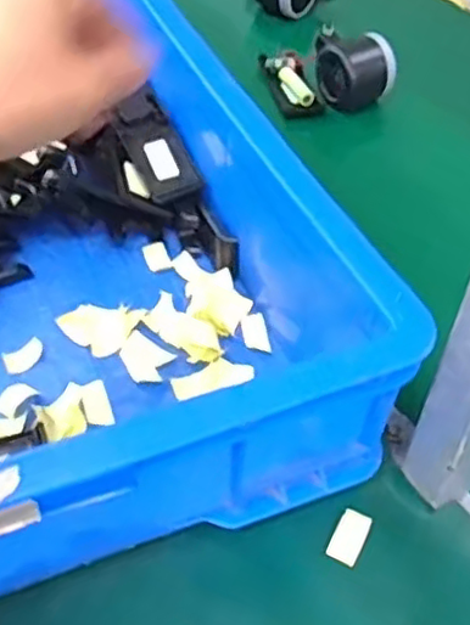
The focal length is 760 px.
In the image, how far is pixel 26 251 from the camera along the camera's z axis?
22.07 inches

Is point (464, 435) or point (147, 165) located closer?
point (464, 435)

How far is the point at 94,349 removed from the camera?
48.9 cm

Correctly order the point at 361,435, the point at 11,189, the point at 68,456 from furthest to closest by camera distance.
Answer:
1. the point at 11,189
2. the point at 361,435
3. the point at 68,456

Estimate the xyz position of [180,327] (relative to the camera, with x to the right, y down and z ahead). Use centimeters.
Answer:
(-3.6, 1.0, 50.0)

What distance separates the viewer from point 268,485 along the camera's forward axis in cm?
40.7

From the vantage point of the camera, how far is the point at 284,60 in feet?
2.49

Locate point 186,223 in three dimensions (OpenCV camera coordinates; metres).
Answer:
(-0.034, -0.062, 0.536)

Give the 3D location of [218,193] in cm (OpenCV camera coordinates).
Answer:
(-1.2, -8.4, 54.1)

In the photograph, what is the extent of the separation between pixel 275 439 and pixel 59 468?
0.11 meters

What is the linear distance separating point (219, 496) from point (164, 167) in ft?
0.86

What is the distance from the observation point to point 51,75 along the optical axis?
276 mm

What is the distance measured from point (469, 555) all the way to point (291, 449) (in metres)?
0.12

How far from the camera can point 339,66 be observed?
2.295 ft

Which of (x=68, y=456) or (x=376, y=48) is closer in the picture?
(x=68, y=456)

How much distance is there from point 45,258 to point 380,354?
29.6cm

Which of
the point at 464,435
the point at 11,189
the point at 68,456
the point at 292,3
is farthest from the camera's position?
the point at 292,3

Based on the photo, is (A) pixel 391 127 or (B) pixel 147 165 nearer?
(B) pixel 147 165

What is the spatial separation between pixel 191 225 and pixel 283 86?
0.27m

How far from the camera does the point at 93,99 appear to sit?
295mm

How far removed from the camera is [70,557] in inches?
15.34

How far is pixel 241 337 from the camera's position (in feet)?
1.65

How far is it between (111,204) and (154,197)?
0.03 meters
